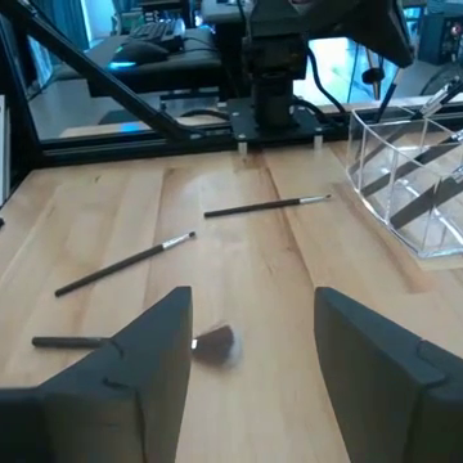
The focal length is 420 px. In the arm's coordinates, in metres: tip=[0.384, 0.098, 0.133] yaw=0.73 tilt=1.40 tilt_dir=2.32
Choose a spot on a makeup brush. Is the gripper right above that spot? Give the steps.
Makeup brush: at (216, 345)
Where the gripper would land: below the image
Gap right in the image ~ -0.024 m
Gap up in the image ~ 0.126 m
Image right, in the arm's axes = (cos(yaw), sin(yaw)) = (cos(0.73), sin(0.73)) = (0.745, 0.667)
Image up, in the arm's axes = (-sin(yaw), cos(yaw)) = (-0.667, 0.745)
Move = gap right * image right + gap up * image up = -0.024 * (0.745, 0.667) + 0.126 * (-0.667, 0.745) = (-0.102, 0.078) m
Goal = tip + move = (0.384, 0.098) + (-0.102, 0.078) = (0.282, 0.176) m
Distance to move = sqrt((-0.102)**2 + 0.078**2) = 0.128 m
Lined up (within 0.02 m)? 0.128 >= 0.02, so no
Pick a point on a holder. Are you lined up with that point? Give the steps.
Holder: at (428, 201)
Where the gripper would land: below the image
Gap right in the image ~ 0.161 m
Gap up in the image ~ 0.233 m
Image right, in the arm's axes = (cos(yaw), sin(yaw)) = (cos(0.73), sin(0.73)) = (0.745, 0.667)
Image up, in the arm's axes = (-sin(yaw), cos(yaw)) = (-0.667, 0.745)
Move = gap right * image right + gap up * image up = 0.161 * (0.745, 0.667) + 0.233 * (-0.667, 0.745) = (-0.035, 0.281) m
Goal = tip + move = (0.384, 0.098) + (-0.035, 0.281) = (0.349, 0.379) m
Distance to move = sqrt((-0.035)**2 + 0.281**2) = 0.283 m
Lined up (within 0.02 m)? 0.283 >= 0.02, so no
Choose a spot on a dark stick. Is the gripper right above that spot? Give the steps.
Dark stick: at (145, 255)
Where the gripper would land: below the image
Gap right in the image ~ -0.089 m
Gap up in the image ~ 0.238 m
Image right, in the arm's axes = (cos(yaw), sin(yaw)) = (cos(0.73), sin(0.73)) = (0.745, 0.667)
Image up, in the arm's axes = (-sin(yaw), cos(yaw)) = (-0.667, 0.745)
Move = gap right * image right + gap up * image up = -0.089 * (0.745, 0.667) + 0.238 * (-0.667, 0.745) = (-0.225, 0.118) m
Goal = tip + move = (0.384, 0.098) + (-0.225, 0.118) = (0.159, 0.216) m
Distance to move = sqrt((-0.225)**2 + 0.118**2) = 0.254 m
Lined up (within 0.02 m)? 0.254 >= 0.02, so no
